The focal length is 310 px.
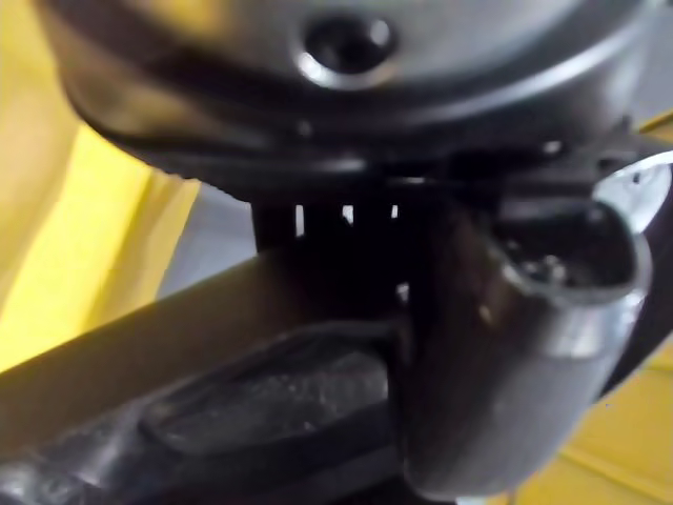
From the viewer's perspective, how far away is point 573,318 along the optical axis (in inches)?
1.73

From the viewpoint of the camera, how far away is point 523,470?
6.1 centimetres

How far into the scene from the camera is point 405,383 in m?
0.071

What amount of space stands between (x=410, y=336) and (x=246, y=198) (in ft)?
0.150

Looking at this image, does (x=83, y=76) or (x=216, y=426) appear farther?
(x=216, y=426)

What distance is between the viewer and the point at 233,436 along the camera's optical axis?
82mm

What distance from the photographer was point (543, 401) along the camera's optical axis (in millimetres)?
51

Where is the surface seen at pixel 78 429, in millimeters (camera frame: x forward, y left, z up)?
(73, 64, -38)

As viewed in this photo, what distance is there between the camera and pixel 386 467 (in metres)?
0.088

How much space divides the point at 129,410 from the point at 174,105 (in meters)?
0.069

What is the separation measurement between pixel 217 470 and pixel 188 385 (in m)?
0.028

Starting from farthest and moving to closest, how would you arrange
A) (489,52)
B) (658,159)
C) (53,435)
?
(658,159)
(53,435)
(489,52)

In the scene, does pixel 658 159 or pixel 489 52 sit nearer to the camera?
pixel 489 52

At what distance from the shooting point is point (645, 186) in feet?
0.347

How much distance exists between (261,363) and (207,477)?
39 millimetres

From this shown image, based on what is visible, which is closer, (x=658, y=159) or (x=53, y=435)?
(x=53, y=435)

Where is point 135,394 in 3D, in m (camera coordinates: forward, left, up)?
(0.075, 0.052, -0.030)

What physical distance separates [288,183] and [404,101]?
0.074ft

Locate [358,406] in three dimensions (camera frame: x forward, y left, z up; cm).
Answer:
(8.0, -0.2, -3.5)

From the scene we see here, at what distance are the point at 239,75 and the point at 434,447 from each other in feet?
0.245

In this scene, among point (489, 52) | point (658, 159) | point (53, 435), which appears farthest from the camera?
point (658, 159)

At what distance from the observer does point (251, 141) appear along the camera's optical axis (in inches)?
1.93

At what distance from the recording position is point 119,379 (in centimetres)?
7.8
